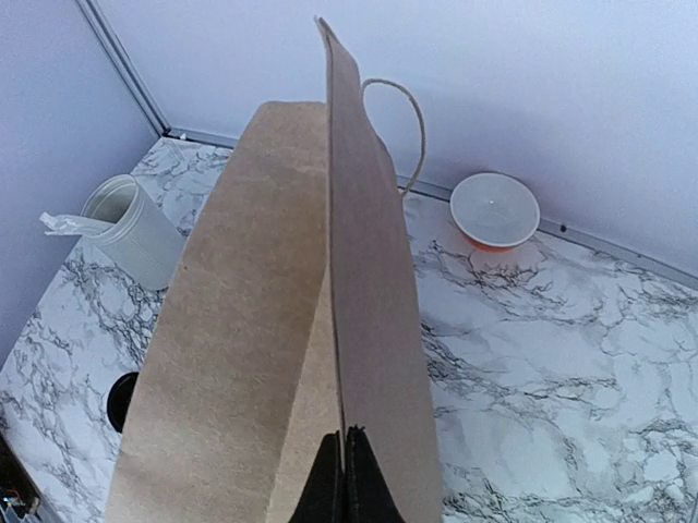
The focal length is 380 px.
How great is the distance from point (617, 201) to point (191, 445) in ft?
1.720

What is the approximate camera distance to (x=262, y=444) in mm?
121

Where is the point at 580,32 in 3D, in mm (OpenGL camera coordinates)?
(233, 220, -267)

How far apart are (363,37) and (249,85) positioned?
24.4cm

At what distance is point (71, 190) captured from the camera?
2.089ft

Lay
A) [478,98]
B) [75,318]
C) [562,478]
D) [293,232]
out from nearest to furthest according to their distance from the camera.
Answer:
[293,232], [562,478], [478,98], [75,318]

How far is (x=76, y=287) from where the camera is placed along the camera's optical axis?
1.905ft

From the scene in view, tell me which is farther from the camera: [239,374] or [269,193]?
[269,193]

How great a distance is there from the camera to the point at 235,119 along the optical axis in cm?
66.5

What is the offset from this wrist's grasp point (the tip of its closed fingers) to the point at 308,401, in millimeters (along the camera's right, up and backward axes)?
(-12, 2, -30)

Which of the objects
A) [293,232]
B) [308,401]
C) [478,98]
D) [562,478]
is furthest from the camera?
[478,98]

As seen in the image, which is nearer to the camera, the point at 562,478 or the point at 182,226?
the point at 562,478

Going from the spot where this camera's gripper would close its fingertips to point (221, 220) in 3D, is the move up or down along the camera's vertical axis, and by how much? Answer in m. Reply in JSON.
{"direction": "up", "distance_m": 0.069}

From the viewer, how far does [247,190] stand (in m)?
0.172

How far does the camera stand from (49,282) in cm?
63.5

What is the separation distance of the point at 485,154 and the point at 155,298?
52.5 centimetres

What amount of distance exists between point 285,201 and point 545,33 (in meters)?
0.329

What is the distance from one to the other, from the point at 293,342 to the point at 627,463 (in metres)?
0.439

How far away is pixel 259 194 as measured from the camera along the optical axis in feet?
0.557

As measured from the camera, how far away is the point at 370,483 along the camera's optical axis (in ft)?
0.224

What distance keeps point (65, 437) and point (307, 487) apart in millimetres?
602

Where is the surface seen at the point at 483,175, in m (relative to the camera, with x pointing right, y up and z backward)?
(0.193, 0.111, -0.475)

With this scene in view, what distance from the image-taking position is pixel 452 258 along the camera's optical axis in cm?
48.2

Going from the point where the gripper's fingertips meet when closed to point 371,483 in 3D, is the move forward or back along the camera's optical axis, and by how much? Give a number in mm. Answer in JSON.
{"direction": "back", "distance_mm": 25}

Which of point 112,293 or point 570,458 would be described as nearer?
point 570,458

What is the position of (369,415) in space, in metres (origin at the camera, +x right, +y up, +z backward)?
(0.008, -0.042, -0.094)

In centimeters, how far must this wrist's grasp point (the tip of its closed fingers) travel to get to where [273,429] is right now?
3.9
